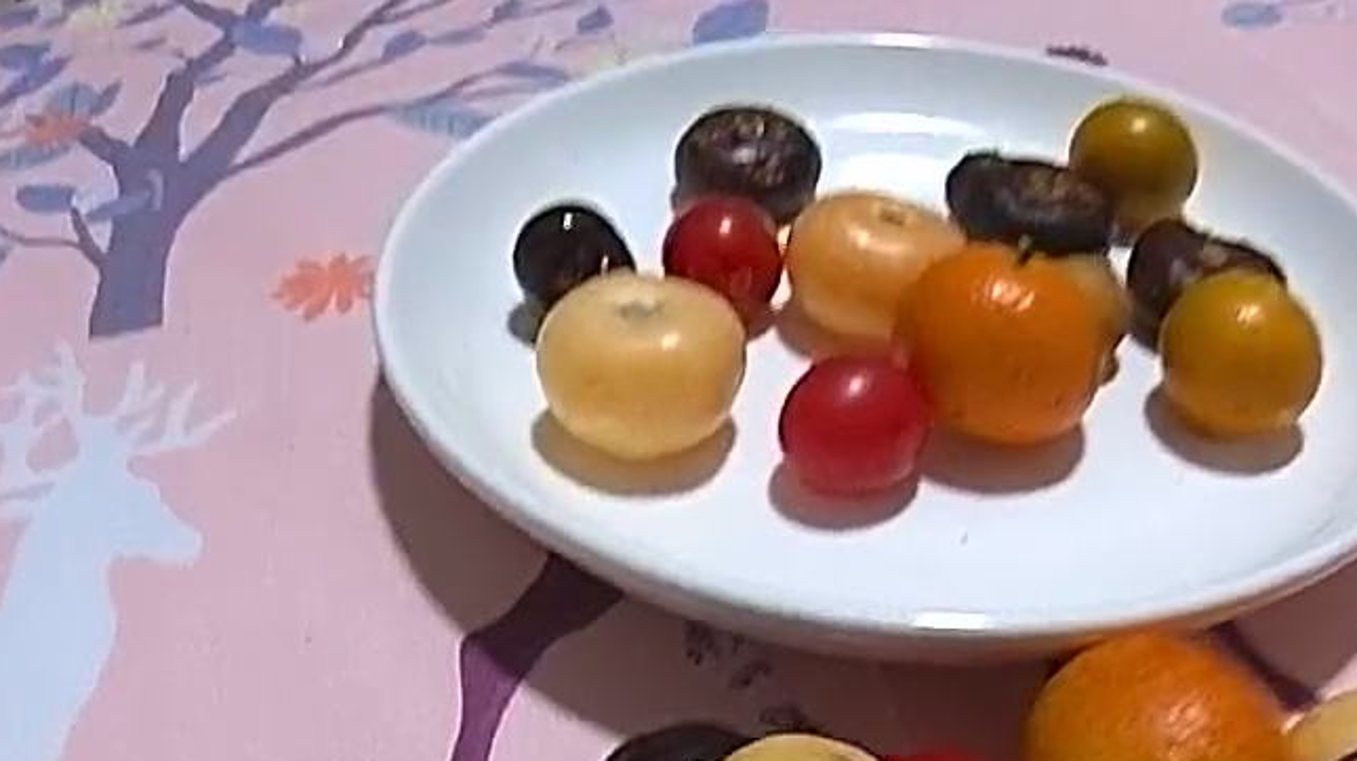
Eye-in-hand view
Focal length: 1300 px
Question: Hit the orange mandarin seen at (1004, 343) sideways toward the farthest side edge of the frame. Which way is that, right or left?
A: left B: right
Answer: A

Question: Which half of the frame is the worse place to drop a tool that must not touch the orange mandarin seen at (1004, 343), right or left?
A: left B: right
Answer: B

